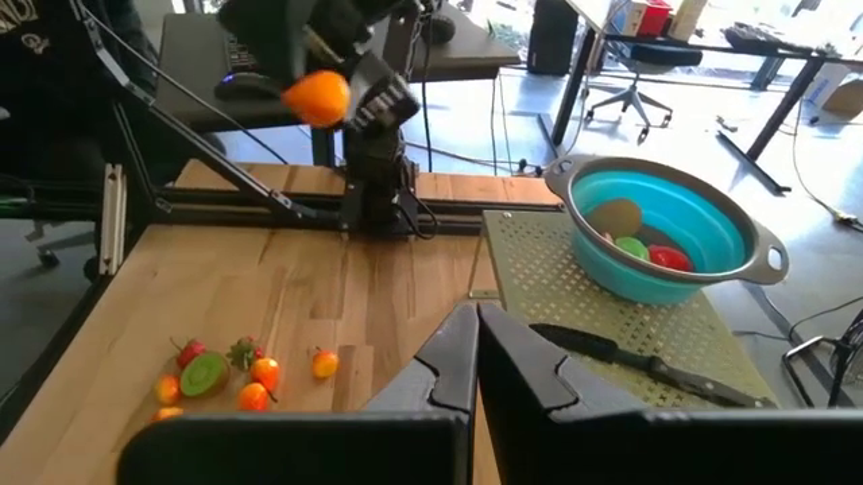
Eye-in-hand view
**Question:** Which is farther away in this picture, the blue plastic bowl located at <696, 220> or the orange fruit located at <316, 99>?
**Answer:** The blue plastic bowl

